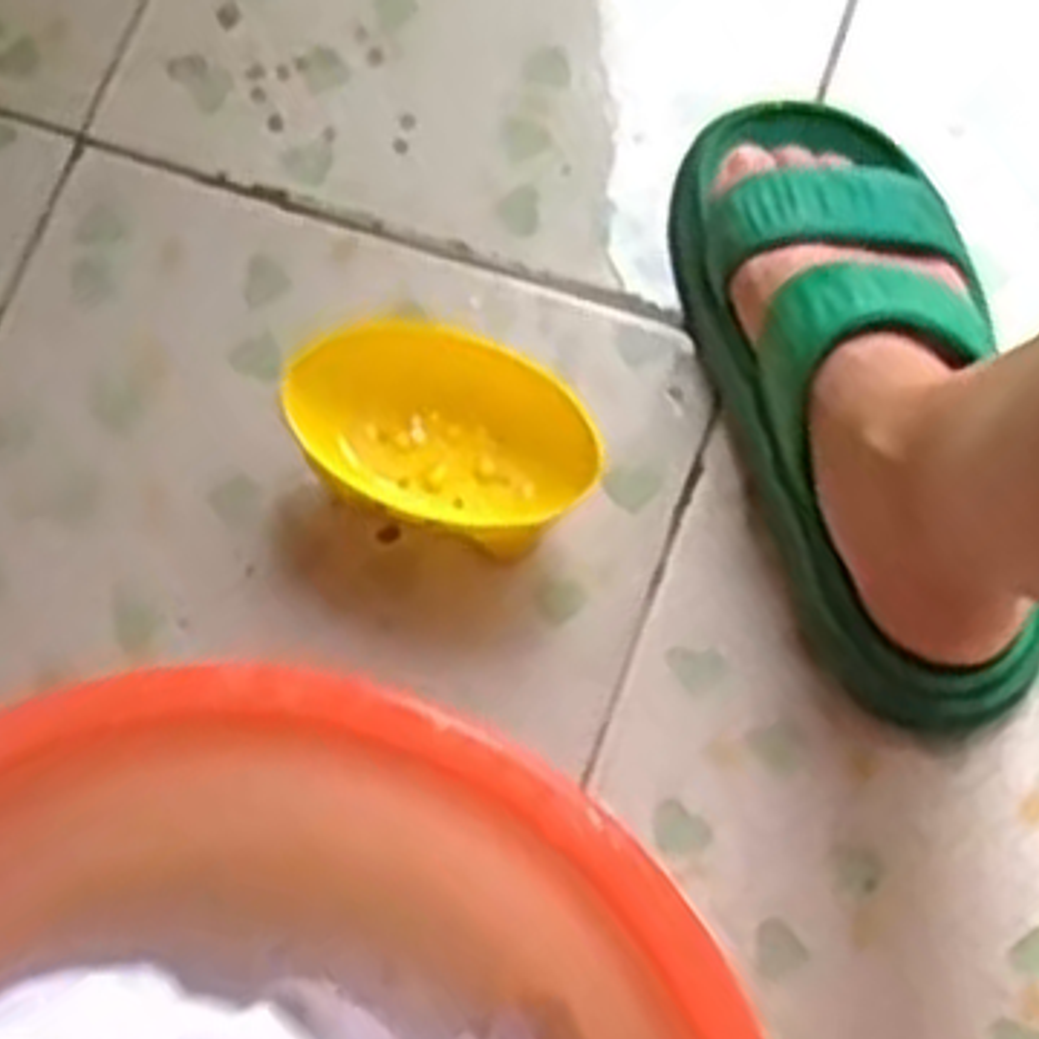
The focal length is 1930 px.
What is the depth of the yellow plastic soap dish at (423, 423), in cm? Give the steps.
Edge pixels: (282, 371), (599, 481)
Actual size ≈ 13.3 cm
Size in pixels = √((599 - 282)² + (481 - 371)²) = 336 px
Depth = focal length × actual size / size in pixels = 1930 × 13.3 / 336 = 76.4 cm
